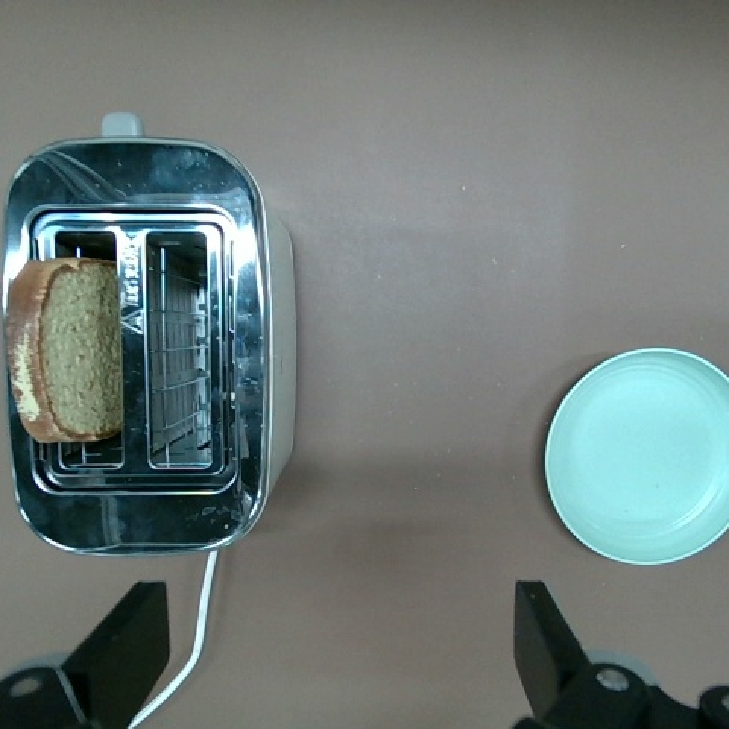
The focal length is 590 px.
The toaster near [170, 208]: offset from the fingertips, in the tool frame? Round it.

Go 4 inches left, 6 inches up and 7 inches forward.

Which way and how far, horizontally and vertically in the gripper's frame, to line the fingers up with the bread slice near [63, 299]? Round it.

Move 6 inches left and 3 inches up.

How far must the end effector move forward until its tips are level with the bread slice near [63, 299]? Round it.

6 inches along the approach axis.

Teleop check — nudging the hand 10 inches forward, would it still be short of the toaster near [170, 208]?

no

